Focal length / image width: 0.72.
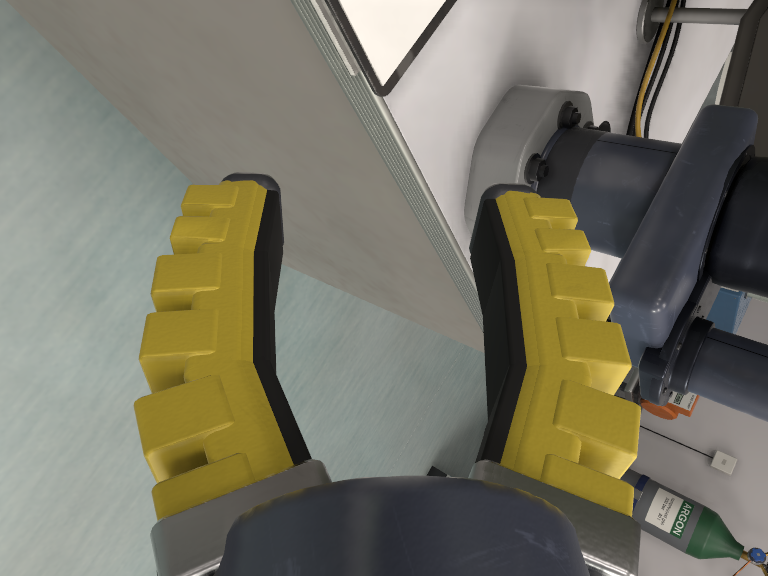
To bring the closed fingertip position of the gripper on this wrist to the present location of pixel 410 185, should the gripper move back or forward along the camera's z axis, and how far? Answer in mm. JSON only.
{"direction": "forward", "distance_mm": 322}

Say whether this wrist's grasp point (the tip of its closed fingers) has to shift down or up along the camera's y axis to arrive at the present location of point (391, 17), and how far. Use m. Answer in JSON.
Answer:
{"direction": "up", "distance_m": 0.143}

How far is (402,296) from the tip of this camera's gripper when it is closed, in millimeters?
771

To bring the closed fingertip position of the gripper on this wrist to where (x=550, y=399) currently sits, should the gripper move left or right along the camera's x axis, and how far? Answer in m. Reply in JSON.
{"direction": "right", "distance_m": 0.026}

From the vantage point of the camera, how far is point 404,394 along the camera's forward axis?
2.046 metres

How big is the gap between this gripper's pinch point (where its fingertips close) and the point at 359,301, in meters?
1.544

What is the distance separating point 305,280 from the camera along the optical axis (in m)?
1.459

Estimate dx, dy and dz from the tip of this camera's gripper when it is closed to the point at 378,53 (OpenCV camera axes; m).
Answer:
(-0.003, -0.124, 0.190)

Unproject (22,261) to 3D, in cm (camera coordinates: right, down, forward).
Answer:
(-59.9, -4.4, 92.8)

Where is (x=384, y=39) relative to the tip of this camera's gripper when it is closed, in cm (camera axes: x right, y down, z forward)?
(0.1, -13.2, 19.0)

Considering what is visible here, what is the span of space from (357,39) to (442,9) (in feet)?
0.254

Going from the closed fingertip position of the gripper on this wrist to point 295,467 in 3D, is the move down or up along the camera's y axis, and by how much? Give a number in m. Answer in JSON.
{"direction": "down", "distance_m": 0.030}

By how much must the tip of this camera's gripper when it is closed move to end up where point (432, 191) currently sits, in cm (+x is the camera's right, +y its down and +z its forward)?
(3.9, -7.0, 32.3)

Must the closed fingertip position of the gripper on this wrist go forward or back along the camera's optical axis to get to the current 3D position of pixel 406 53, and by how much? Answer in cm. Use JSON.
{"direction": "forward", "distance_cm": 20.7}

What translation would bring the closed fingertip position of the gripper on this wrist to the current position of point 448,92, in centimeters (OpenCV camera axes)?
(4.9, -14.0, 29.8)

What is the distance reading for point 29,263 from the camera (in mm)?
937

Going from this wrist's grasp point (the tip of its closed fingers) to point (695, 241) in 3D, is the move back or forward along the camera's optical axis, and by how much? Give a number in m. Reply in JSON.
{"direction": "forward", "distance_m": 0.251}

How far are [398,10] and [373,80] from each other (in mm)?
40

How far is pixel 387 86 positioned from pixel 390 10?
1.57 inches

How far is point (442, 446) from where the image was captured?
2.446 m
